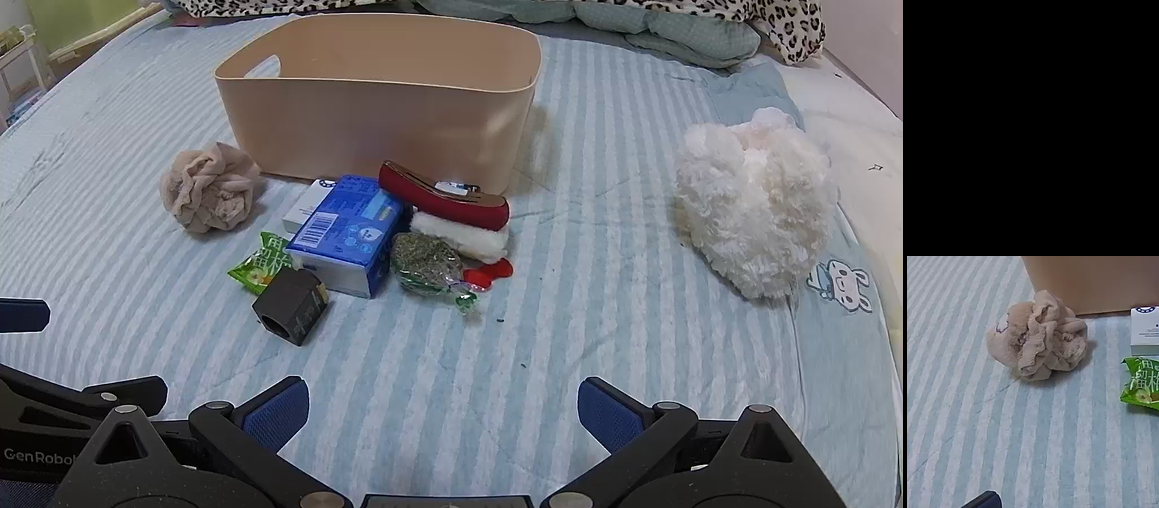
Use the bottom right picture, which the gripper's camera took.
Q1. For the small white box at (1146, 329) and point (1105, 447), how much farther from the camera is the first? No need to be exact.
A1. Approx. 0.05 meters.

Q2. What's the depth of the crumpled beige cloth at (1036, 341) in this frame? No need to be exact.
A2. Approx. 0.29 meters.

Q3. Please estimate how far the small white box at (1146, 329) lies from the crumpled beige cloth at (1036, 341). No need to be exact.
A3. Approx. 0.11 meters.

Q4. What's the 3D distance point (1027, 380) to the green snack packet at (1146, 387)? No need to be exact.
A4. Approx. 0.12 meters.

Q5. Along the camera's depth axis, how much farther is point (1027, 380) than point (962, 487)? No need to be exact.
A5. Approx. 0.05 meters.

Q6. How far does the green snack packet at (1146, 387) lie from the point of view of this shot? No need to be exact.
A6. Approx. 0.27 meters.

